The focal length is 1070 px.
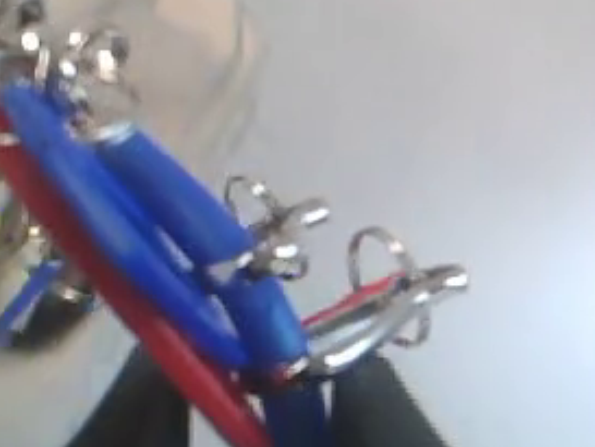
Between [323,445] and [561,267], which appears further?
[561,267]

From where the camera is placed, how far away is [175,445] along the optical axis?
100 millimetres

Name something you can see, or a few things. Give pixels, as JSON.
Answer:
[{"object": "key tags", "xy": [138, 234]}]

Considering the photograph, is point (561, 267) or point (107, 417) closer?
point (107, 417)

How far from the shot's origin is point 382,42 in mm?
591

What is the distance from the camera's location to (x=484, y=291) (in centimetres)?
57.2

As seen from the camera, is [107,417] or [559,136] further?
[559,136]

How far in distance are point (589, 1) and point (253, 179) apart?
0.259 metres

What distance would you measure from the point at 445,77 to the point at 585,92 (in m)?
0.093

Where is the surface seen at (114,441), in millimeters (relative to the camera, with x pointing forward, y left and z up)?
(94, 16, -19)

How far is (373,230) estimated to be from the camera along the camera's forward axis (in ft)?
1.807

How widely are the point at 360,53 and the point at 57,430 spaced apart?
315 millimetres

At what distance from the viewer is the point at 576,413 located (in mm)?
573

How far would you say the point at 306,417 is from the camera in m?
0.102

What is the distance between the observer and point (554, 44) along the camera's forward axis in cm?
63.6

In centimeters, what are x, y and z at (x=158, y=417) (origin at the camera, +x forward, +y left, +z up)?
(9.9, 1.3, -1.8)

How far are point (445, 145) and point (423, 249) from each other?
0.062 metres

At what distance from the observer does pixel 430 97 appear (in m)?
0.593
